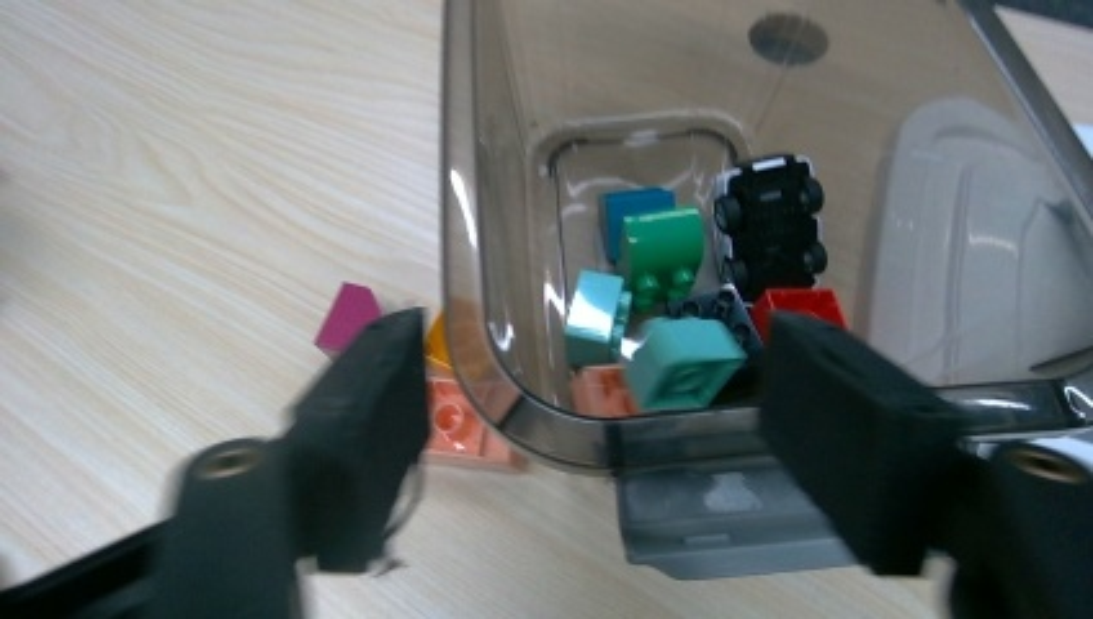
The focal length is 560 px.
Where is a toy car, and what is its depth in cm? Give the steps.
Location: (769, 192)
Edge pixels: (766, 158), (772, 285)
Span in the image = sqrt((772 - 766)^2 + (285 - 158)^2) = 127 px
Real span: about 5.4 cm
Distance from the camera = focal length * real span / span in the image = 560 * 5.4 / 127 = 23.8 cm
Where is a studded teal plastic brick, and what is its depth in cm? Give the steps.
Location: (661, 251)
Edge pixels: (619, 259), (699, 259)
Span in the image = 699 - 619 = 80 px
Real span: about 3.3 cm
Distance from the camera = focal length * real span / span in the image = 560 * 3.3 / 80 = 23.1 cm
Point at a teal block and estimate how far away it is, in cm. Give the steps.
Location: (596, 315)
Edge pixels: (587, 365), (606, 274)
Span in the image = sqrt((606 - 587)^2 + (365 - 274)^2) = 93 px
Real span: about 3.9 cm
Distance from the camera = focal length * real span / span in the image = 560 * 3.9 / 93 = 23.5 cm
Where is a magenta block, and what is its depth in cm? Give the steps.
Location: (354, 310)
Edge pixels: (315, 343), (370, 293)
Span in the image = sqrt((370 - 315)^2 + (343 - 293)^2) = 74 px
Real span: about 3.2 cm
Distance from the camera = focal length * real span / span in the image = 560 * 3.2 / 74 = 24.2 cm
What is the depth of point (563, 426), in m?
0.119
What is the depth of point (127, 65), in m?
0.374
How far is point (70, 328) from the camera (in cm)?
28.6
